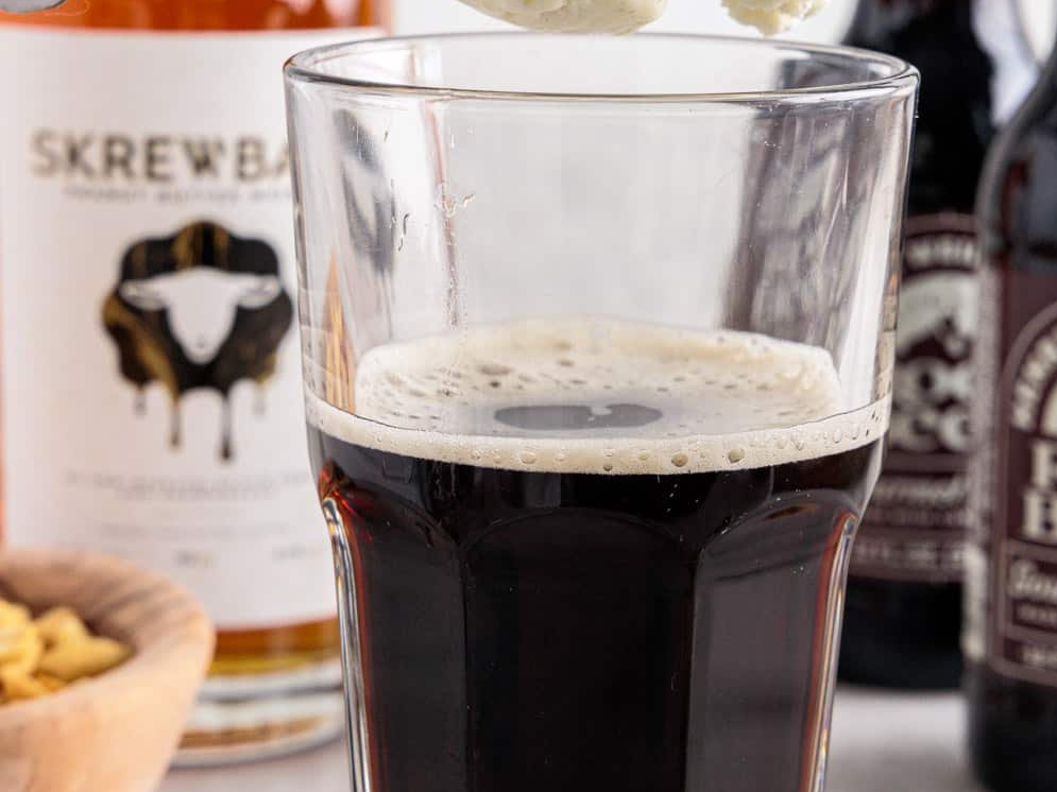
<question>What size is the glass rim along its longest edge?</question>
<answer>around 0.092 m</answer>
<question>Camera-wise, the tall drinking glass or the brown glass bottle at 961,90, which is closer?</question>
<answer>The tall drinking glass is closest.</answer>
<question>I need the actual distance from the tall drinking glass at 593,579 to the glass rim at 856,62, not the on-screen one.</question>
<answer>About 0.088 m apart.</answer>
